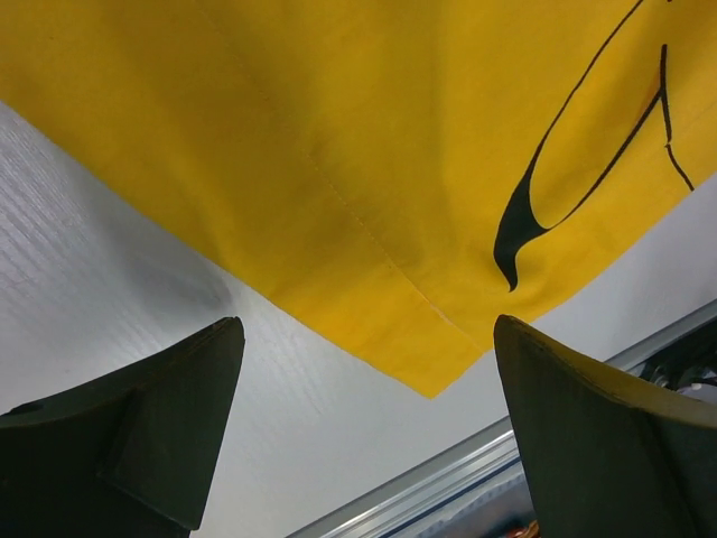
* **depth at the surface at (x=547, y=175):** 6.9 inches
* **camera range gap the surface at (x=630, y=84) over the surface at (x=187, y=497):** 2.3 inches
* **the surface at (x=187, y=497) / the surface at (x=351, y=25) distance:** 4.9 inches
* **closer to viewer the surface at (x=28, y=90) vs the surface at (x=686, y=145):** the surface at (x=28, y=90)
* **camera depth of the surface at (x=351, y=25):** 4.3 inches
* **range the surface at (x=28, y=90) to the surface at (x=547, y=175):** 6.6 inches
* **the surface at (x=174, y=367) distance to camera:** 3.9 inches
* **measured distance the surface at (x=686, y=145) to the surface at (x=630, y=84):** 2.6 inches
